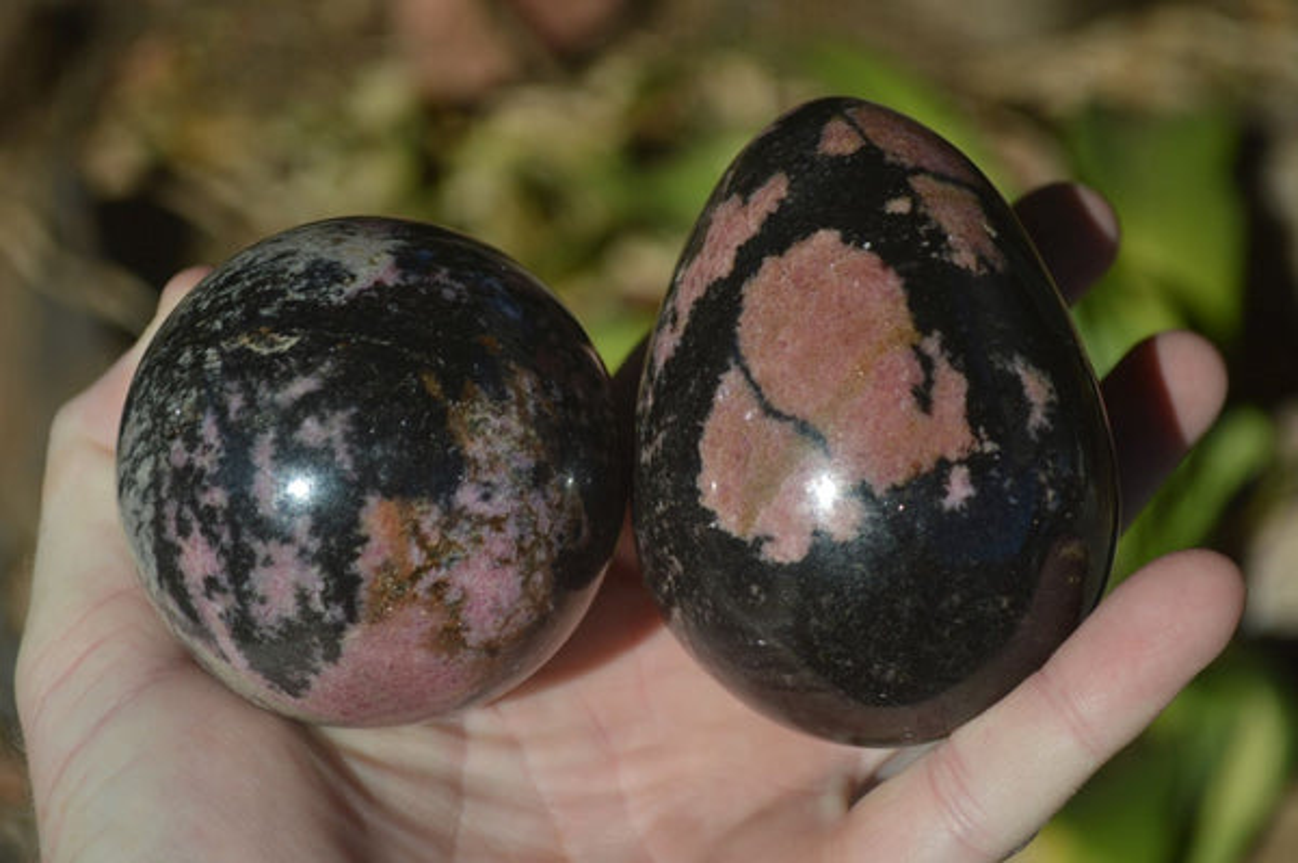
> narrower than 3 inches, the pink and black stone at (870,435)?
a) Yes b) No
a)
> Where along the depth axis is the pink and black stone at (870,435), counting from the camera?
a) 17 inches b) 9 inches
b)
